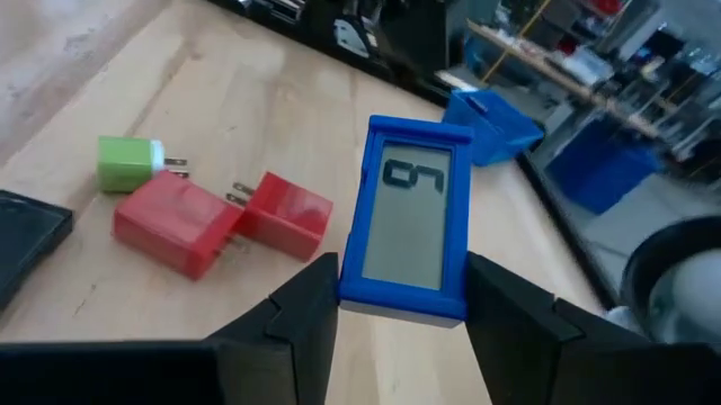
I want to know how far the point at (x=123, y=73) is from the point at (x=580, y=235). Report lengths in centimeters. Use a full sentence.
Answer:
As the crow flies, the point at (x=123, y=73) to the point at (x=580, y=235) is 53 cm.
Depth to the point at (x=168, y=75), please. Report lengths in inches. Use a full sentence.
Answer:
Seen from the camera, the point at (x=168, y=75) lies at a depth of 13 in.
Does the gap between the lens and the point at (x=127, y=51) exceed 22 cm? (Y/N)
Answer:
Y.
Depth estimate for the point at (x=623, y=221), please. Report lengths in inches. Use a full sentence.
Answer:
The point at (x=623, y=221) appears at a camera distance of 124 in.
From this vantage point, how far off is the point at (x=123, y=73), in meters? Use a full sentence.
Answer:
In camera coordinates, the point at (x=123, y=73) has a depth of 0.31 m.
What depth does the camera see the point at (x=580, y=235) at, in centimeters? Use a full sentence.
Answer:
The camera sees the point at (x=580, y=235) at a depth of 47 cm.
